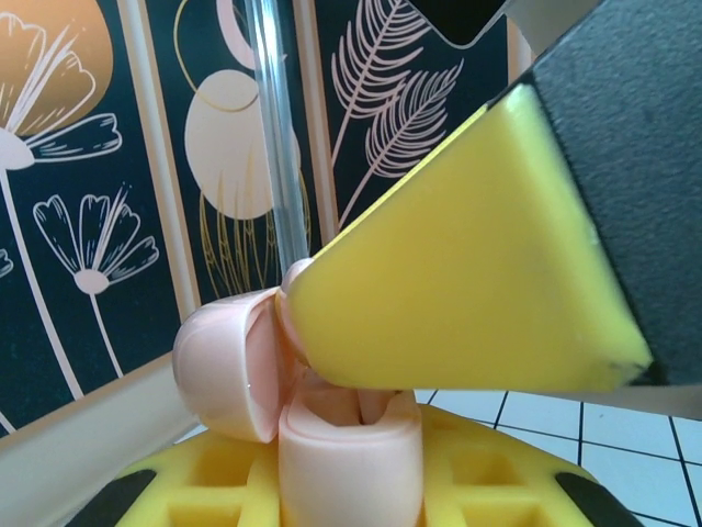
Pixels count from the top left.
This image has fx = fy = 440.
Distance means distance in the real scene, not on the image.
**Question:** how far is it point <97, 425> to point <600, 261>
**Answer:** 25.2 in

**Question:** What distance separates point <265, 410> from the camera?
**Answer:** 2.5 in

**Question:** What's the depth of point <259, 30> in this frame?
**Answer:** 30.0 in

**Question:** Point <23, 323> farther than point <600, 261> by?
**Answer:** 16.8 in

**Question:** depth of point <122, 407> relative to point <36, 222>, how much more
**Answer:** 3.7 in

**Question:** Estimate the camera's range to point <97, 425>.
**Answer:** 21.4 in

